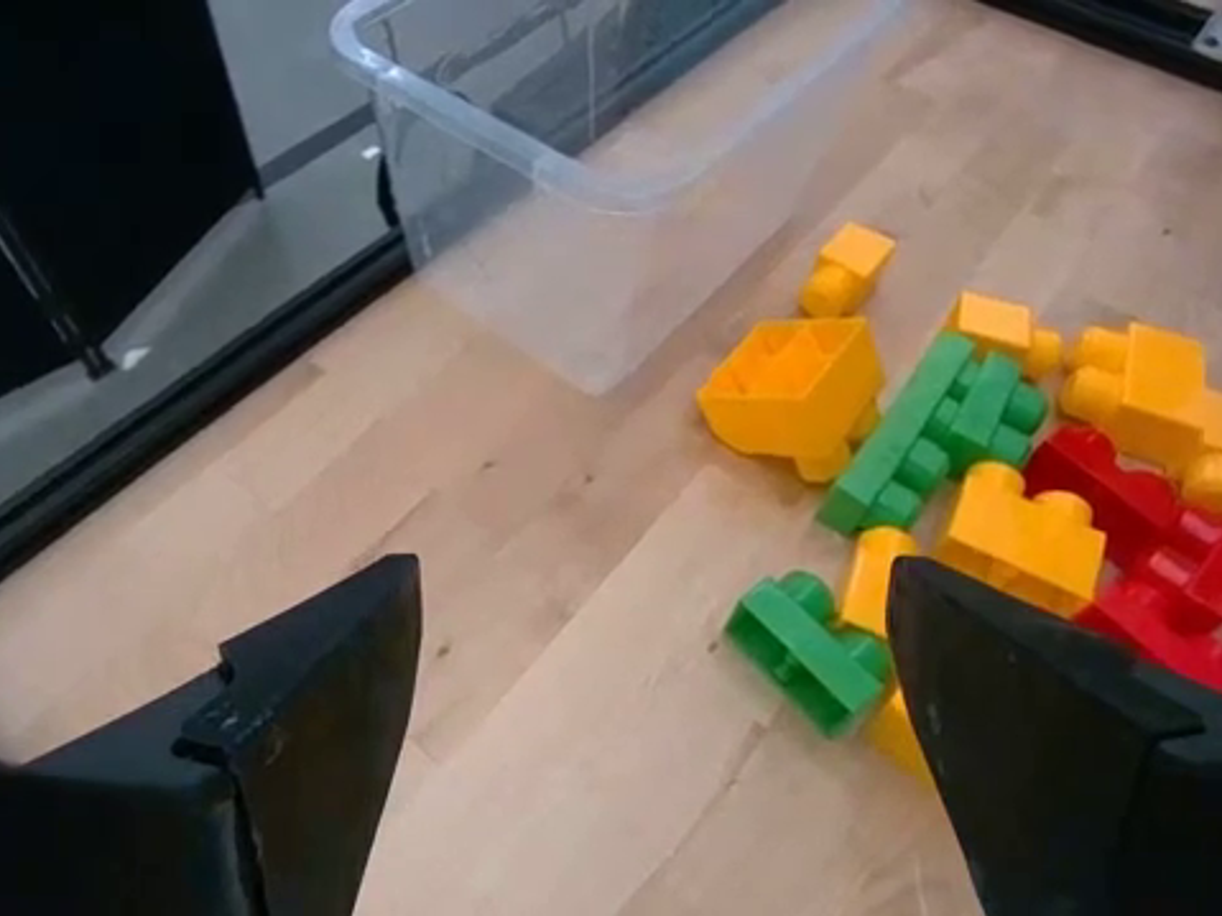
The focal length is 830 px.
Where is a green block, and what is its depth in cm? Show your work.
Location: (817, 654)
Edges: (752, 586), (873, 707)
Apparent size = √((873 − 752)² + (707 − 586)²) = 171 px
Physical size ≈ 6.5 cm
Distance = focal length × physical size / apparent size = 830 × 6.5 / 171 = 31.5 cm
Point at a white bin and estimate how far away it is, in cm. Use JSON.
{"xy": [608, 131], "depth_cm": 56.4}
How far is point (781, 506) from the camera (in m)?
0.404
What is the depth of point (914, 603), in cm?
9.8
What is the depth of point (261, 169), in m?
1.881
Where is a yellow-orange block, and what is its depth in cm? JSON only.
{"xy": [1021, 539], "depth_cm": 36.3}
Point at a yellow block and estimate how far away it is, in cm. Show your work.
Location: (858, 251)
Edges: (818, 261), (872, 288)
Apparent size = √((872 − 818)² + (288 − 261)²) = 60 px
Physical size ≈ 3.3 cm
Distance = focal length × physical size / apparent size = 830 × 3.3 / 60 = 45.6 cm
